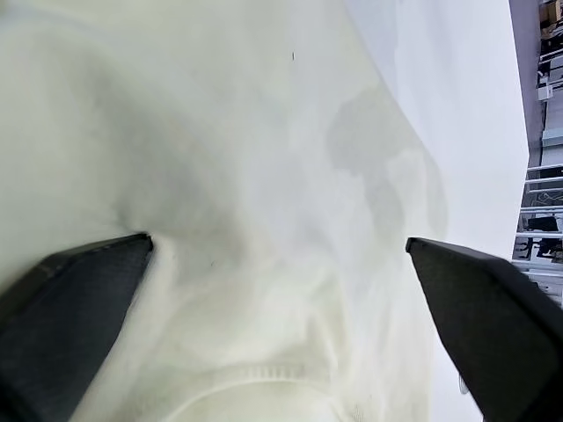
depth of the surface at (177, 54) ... 0.089 metres.
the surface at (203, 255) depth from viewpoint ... 0.099 metres.
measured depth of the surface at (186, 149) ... 0.093 metres.
